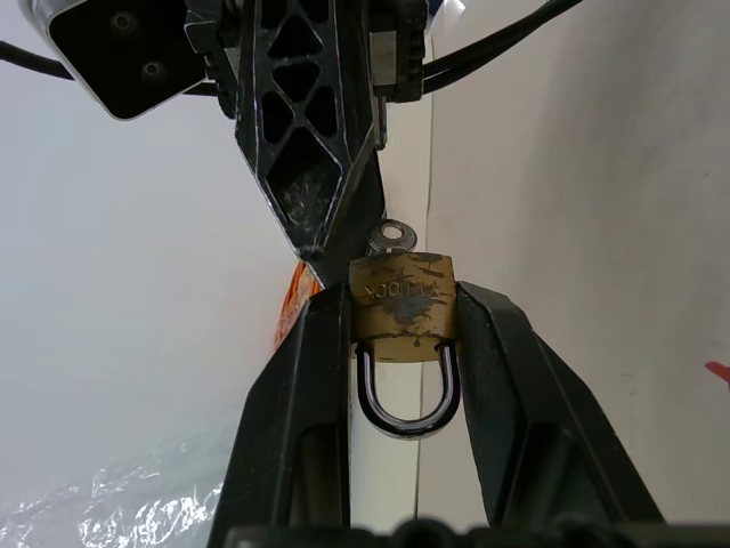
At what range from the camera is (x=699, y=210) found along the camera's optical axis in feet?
0.575

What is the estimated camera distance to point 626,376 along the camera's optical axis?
182 millimetres

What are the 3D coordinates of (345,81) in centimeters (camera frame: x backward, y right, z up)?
(-8.5, -0.4, 3.7)

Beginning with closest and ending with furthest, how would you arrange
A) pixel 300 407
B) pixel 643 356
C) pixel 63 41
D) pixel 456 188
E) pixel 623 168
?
pixel 300 407, pixel 63 41, pixel 643 356, pixel 623 168, pixel 456 188

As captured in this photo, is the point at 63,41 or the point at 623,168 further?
the point at 623,168

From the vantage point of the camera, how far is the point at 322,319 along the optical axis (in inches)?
3.17

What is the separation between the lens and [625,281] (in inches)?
7.78

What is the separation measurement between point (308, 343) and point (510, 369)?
0.032 meters

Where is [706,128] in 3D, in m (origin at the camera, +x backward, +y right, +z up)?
(-0.183, 0.141, 0.061)

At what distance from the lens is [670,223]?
7.31 inches

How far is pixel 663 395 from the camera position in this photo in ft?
0.543

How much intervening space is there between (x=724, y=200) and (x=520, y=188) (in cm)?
14.4

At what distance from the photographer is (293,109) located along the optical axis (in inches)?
3.38

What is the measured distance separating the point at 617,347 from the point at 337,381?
169 mm

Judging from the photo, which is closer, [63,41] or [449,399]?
[449,399]

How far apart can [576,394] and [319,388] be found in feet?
0.122

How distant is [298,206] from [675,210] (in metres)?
0.172

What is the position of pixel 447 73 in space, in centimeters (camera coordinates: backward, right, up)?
(-15.8, 2.9, 7.1)

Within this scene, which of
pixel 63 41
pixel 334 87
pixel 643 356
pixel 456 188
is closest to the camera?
pixel 334 87

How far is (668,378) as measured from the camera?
0.544ft

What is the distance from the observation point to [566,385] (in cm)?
6.6

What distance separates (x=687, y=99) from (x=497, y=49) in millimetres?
95

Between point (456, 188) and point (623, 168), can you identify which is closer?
point (623, 168)
